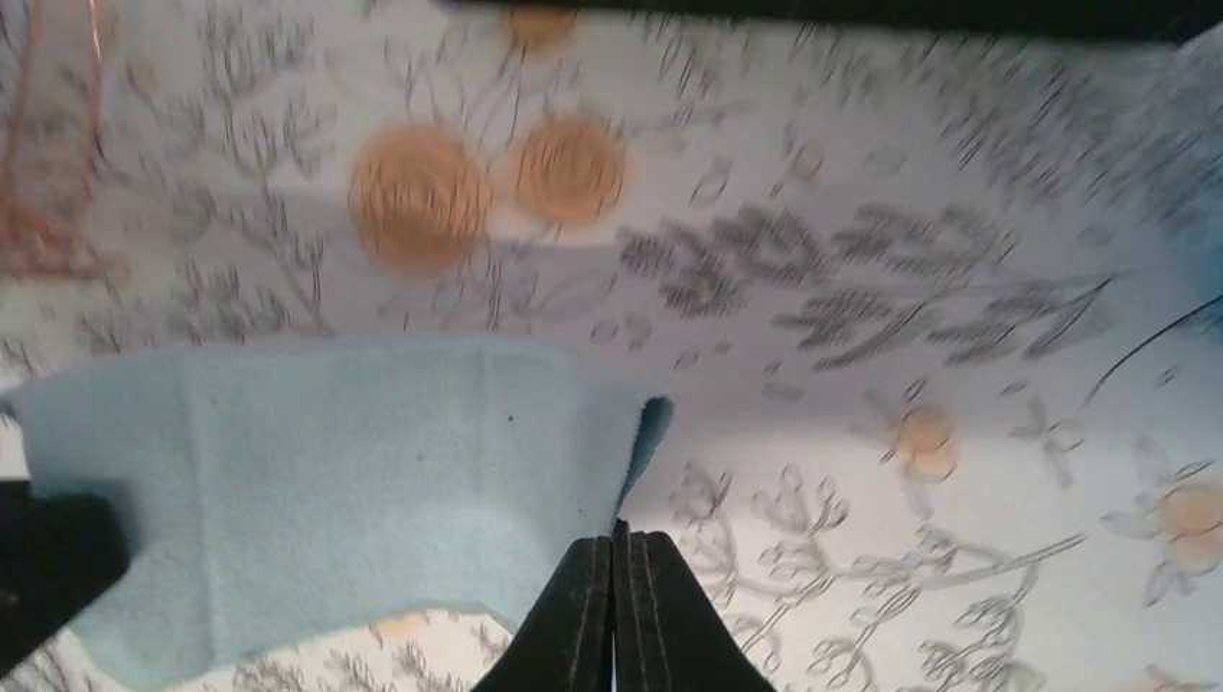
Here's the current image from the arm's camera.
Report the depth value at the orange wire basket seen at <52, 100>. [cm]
17.6 cm, roughly.
